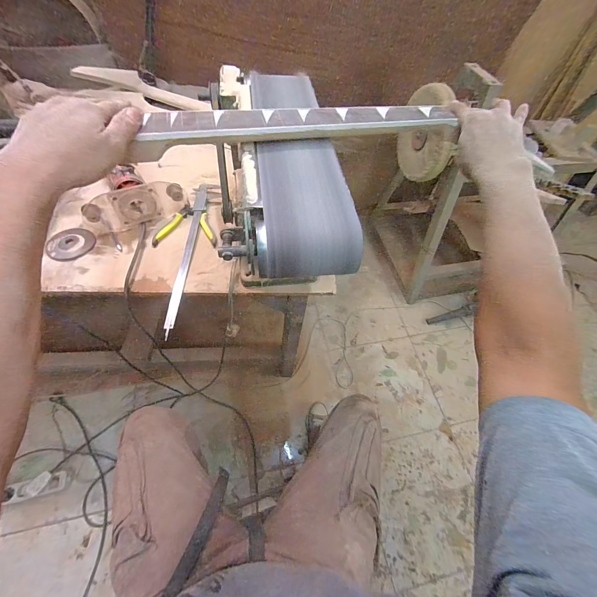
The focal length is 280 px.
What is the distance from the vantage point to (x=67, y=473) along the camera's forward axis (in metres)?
0.93

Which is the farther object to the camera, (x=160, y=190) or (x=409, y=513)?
(x=409, y=513)

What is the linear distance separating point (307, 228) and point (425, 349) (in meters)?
1.20

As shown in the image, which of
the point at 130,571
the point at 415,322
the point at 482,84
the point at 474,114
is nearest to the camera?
the point at 474,114

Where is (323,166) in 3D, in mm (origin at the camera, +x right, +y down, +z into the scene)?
(31, -162, 344)

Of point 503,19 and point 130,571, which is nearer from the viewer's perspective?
point 130,571

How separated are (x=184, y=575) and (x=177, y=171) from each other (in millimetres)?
865

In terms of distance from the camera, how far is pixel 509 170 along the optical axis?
13.53 inches

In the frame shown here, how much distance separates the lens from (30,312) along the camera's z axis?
0.778 ft

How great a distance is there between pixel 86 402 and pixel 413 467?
49.37 inches

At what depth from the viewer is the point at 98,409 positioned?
107.6cm

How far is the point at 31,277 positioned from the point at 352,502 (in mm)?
575

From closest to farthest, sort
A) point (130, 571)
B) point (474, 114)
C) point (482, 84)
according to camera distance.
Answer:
point (474, 114) → point (130, 571) → point (482, 84)

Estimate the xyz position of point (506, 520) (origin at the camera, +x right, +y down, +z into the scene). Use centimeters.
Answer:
(14.2, 15.2, 19.2)

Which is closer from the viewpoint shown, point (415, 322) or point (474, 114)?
point (474, 114)

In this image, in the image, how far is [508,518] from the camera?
192 mm

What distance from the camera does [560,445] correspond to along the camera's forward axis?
19.8 cm

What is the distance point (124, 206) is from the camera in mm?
589

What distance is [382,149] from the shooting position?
142.5cm

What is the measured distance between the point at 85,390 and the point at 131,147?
3.667 feet

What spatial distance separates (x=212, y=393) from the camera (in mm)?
1126

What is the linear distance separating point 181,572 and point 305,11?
4.491 ft

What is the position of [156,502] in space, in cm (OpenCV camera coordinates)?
(-25.4, 36.5, 50.4)
